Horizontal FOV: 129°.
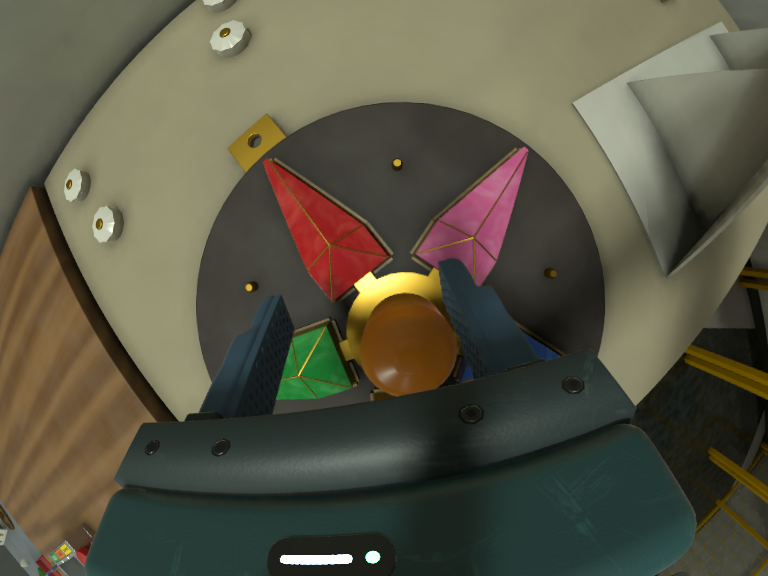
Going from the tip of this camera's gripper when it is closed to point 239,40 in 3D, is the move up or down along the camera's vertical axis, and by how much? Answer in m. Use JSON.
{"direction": "up", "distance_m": 0.225}

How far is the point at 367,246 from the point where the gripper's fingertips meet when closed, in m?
0.08

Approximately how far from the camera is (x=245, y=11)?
238mm

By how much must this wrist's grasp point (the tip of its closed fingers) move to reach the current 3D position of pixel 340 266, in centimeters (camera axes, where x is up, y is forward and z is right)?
(1.8, 7.4, -2.0)

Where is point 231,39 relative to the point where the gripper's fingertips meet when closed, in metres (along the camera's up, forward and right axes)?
(0.226, 0.073, -0.127)

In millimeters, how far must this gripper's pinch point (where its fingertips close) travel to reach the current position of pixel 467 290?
52

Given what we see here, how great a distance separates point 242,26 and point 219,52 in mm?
32

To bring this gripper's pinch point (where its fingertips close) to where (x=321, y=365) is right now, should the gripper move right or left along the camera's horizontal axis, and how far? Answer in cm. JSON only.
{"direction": "left", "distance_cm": 3.5}

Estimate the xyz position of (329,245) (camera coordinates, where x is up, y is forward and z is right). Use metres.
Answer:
(0.028, 0.218, -0.036)

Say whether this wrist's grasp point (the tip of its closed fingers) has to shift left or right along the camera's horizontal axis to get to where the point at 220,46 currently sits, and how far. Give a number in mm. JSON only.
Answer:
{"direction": "left", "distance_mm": 138}

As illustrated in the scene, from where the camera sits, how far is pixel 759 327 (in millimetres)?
1012

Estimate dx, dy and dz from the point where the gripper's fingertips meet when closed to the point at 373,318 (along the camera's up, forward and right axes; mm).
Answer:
(-14, 42, 4)

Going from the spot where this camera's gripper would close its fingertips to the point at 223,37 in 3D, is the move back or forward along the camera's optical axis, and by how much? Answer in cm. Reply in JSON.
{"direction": "forward", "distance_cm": 7.1}

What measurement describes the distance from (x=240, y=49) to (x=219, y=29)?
3.2 cm

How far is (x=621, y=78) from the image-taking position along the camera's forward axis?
0.767ft

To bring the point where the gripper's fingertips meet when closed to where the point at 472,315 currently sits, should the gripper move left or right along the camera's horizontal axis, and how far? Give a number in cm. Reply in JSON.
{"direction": "right", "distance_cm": 3.8}

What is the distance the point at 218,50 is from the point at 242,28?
30 millimetres

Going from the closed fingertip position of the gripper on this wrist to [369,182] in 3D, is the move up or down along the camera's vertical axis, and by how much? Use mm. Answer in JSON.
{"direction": "up", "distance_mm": 82}

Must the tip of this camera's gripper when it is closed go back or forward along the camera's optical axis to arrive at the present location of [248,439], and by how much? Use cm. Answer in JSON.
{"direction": "back", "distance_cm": 9.2}

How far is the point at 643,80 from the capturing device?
21.2 centimetres
